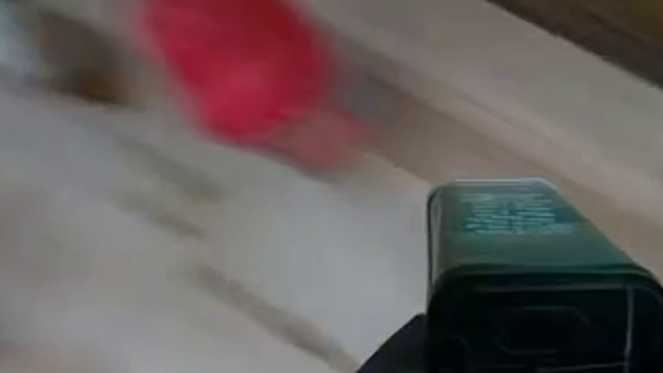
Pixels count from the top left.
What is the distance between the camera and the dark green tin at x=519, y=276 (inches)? 3.1
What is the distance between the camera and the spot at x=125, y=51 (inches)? 12.9
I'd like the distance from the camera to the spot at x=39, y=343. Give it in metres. 0.322
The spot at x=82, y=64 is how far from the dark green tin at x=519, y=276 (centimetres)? 29.6
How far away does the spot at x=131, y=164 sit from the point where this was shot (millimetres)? 319
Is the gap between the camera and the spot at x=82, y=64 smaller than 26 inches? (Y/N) Y
